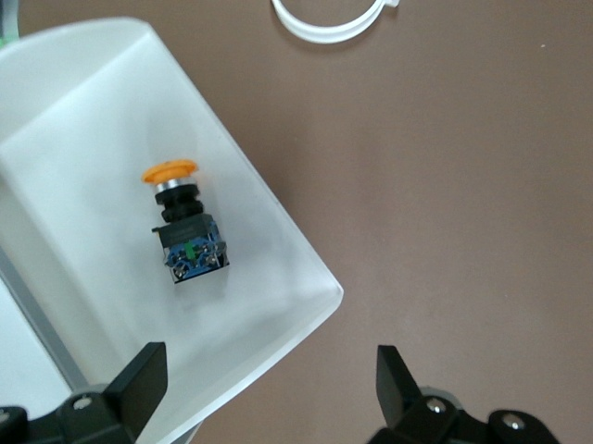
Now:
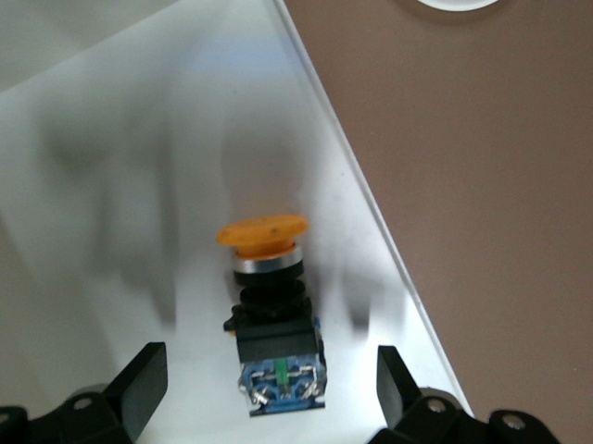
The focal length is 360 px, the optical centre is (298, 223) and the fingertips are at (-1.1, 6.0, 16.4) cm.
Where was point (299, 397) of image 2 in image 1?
[203, 265]
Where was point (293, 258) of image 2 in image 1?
[189, 180]
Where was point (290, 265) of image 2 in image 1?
[187, 183]
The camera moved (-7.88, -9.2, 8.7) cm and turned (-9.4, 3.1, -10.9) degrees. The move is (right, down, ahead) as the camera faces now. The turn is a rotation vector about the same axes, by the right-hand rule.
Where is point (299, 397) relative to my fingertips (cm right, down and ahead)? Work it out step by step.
Match in image 1: (203, 265)
Lens distortion: small
Without the rotation = (203, 265) rotated by (9.4, -3.1, 10.9) degrees = (181, 185)
Shift in y = 185 - 397 = -212 px
Pixels from centre = 185 - 223 = -38 px
Depth = (focal length * move down - pixels from centre * move ahead) / shift = (360 * (-9.2) - (-38) * 8.7) / (-212) = (-3312 - (-330.6)) / (-212) = -2981.4 / (-212) = 14.1 cm
Right of the camera = (x - centre x) * depth / focal length = (299 - 298) * 14.1 / 360 = 0.0 cm
Down from the camera = (y - centre y) * depth / focal length = (397 - 223) * 14.1 / 360 = 6.8 cm
From the fingertips = (right, down, depth) - fingertips = (0.0, 6.8, 14.1) - (-1.1, 6.0, 16.4) = (1.1, 0.8, -2.3) cm
Between the fingers? yes
